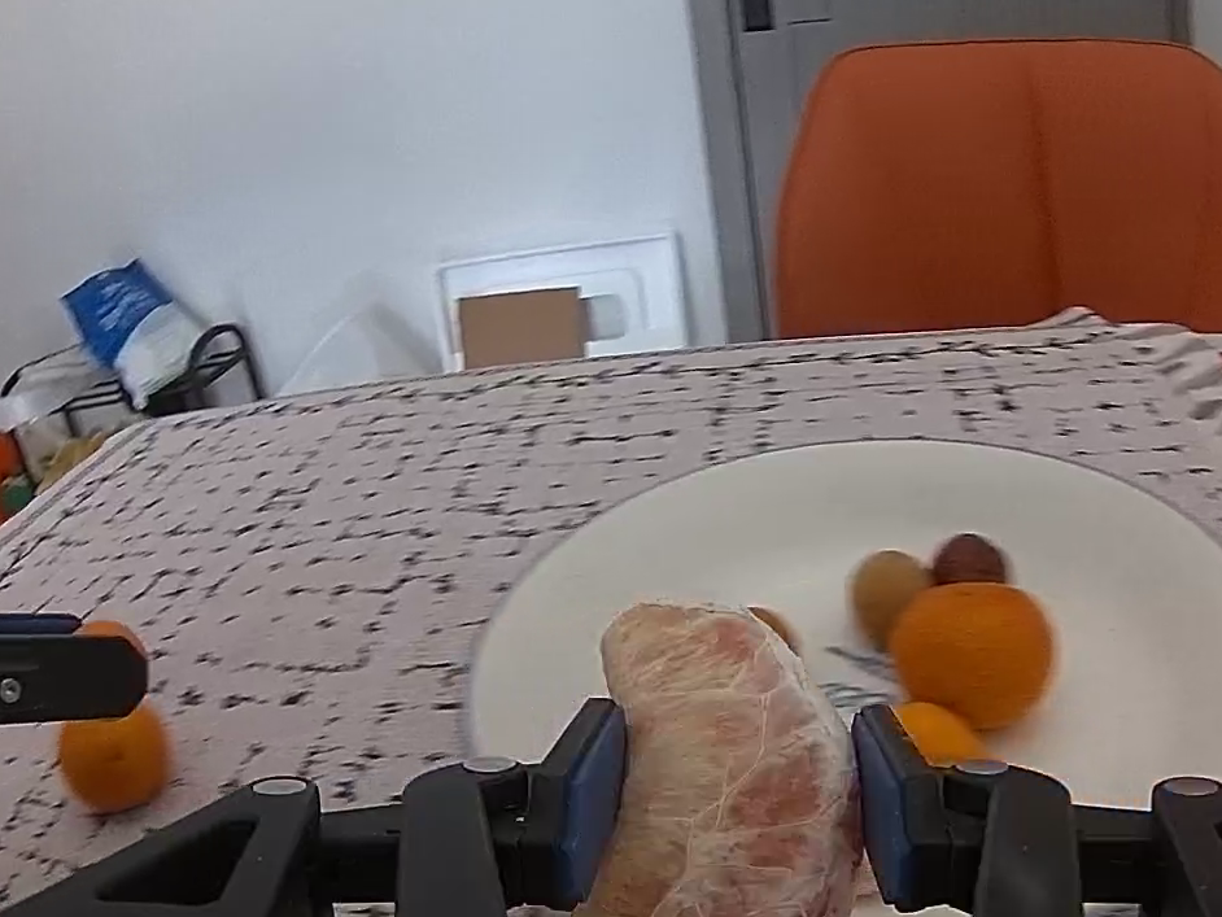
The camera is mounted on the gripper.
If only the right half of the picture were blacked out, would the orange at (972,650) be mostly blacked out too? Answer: yes
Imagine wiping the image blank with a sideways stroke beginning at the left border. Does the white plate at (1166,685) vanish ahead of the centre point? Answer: no
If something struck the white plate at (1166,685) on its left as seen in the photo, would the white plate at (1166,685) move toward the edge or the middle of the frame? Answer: the edge
